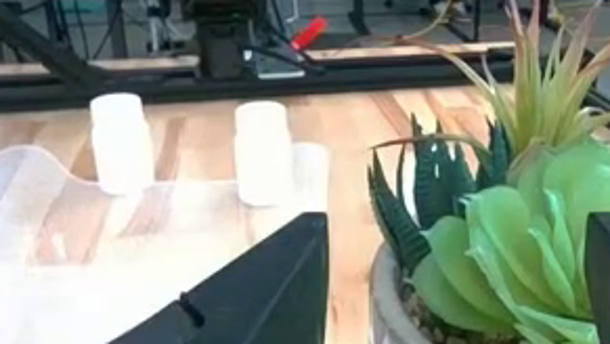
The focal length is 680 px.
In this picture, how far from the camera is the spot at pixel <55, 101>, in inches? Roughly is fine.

29 in

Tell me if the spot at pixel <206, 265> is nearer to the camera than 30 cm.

Nope

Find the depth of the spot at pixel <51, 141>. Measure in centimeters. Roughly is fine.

66 cm

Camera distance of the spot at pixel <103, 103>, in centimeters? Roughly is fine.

53 cm

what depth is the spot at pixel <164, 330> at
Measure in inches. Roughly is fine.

3 in

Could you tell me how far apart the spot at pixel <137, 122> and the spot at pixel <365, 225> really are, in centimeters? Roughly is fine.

19 cm

